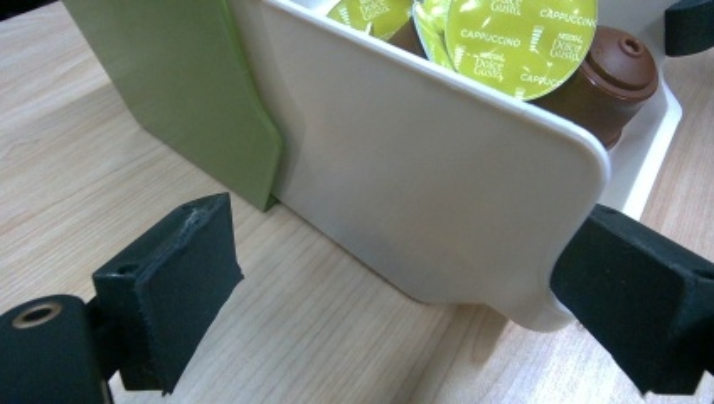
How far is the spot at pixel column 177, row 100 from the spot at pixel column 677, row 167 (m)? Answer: 0.272 meters
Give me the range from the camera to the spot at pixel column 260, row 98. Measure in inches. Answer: 5.1 inches
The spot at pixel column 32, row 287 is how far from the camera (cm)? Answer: 17.0 centimeters
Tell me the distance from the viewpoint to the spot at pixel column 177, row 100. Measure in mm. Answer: 163 millimeters
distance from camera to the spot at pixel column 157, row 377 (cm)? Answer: 6.6 centimeters
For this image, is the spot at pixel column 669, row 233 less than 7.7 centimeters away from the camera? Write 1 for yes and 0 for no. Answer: 0
